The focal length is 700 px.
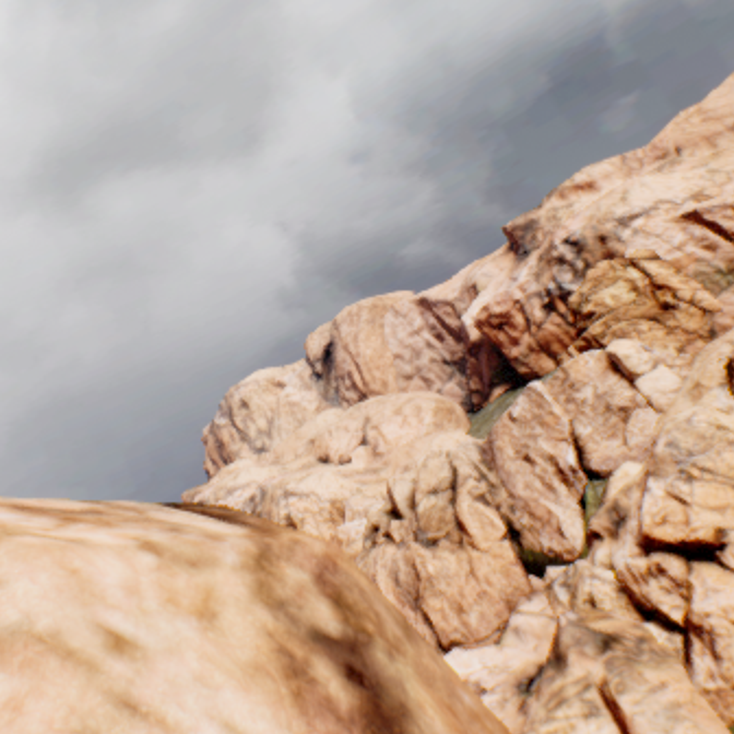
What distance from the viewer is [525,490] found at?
41177 millimetres

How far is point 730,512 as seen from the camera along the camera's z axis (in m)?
31.8

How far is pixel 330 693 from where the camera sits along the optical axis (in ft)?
6.99

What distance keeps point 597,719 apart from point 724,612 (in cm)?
608

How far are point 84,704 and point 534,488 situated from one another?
133ft

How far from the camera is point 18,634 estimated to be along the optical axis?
1.70m

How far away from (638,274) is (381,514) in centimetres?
2140

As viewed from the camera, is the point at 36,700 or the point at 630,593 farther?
the point at 630,593

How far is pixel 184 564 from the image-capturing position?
2.28 m

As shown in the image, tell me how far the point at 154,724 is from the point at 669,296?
44.7 m

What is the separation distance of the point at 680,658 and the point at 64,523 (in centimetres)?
3351

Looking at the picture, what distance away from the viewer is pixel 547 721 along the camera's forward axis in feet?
98.3

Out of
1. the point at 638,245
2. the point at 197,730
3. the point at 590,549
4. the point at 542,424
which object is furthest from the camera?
the point at 638,245

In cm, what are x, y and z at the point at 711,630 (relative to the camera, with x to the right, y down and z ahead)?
(1208, 904, 2987)

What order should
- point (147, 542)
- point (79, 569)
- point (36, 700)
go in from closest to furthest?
point (36, 700) → point (79, 569) → point (147, 542)

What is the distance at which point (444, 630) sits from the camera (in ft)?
130

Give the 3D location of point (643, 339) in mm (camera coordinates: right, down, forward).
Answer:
(15125, -2053, 42489)

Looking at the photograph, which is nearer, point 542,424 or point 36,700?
point 36,700

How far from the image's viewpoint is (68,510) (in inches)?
102

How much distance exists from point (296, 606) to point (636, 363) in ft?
132

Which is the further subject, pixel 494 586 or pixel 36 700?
pixel 494 586

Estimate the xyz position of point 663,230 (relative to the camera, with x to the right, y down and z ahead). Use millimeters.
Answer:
(17433, -8672, 44344)

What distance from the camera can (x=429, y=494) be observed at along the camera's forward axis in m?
42.1
